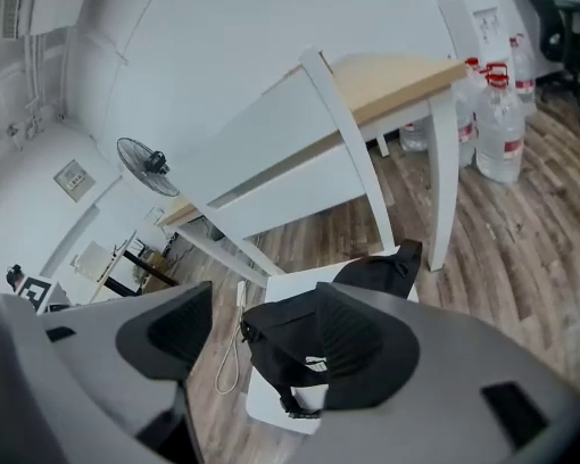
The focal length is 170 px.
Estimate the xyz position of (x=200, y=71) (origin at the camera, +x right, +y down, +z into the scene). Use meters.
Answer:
(-0.688, -1.292, 0.892)

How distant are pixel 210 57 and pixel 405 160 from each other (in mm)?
1660

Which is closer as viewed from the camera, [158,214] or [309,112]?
[309,112]

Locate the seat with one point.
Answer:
(268, 408)

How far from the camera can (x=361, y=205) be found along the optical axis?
42.84 inches

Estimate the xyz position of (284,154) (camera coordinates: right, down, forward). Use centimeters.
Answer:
(-0.6, -12.7, 26.2)

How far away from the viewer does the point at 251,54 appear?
2.647ft

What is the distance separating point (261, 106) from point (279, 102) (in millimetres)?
28

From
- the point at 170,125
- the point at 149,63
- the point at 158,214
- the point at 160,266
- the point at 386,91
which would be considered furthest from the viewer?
the point at 158,214

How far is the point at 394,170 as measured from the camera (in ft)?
3.527

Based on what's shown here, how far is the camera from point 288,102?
200 millimetres

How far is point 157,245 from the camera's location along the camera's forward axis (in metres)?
2.524

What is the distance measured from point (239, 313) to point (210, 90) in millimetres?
1767

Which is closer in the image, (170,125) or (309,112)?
(309,112)

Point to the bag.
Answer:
[288, 336]

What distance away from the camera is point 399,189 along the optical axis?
0.977 meters

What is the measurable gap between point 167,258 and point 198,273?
4.208 ft

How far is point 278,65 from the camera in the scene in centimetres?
87.6

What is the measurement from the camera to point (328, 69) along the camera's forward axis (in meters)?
0.161
